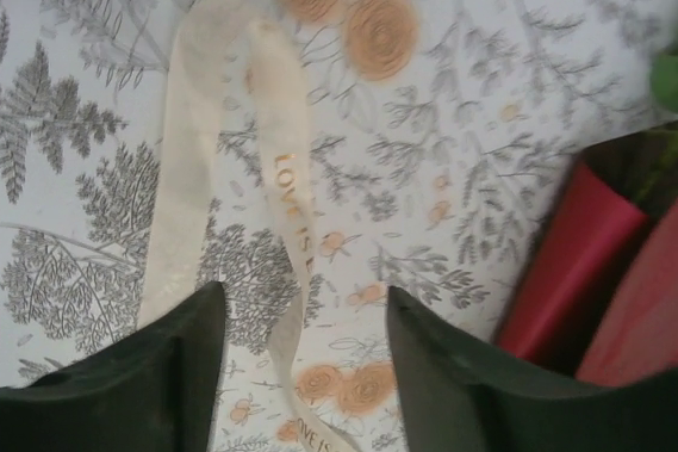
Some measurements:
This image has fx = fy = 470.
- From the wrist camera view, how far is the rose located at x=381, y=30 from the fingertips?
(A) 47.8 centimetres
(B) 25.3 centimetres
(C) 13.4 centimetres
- C
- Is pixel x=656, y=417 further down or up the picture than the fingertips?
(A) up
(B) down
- B
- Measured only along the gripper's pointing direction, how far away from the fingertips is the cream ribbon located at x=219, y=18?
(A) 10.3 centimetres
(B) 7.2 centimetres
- A
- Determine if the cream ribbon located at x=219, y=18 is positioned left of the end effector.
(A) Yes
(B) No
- A
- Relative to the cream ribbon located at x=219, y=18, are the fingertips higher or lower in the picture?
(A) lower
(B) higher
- A
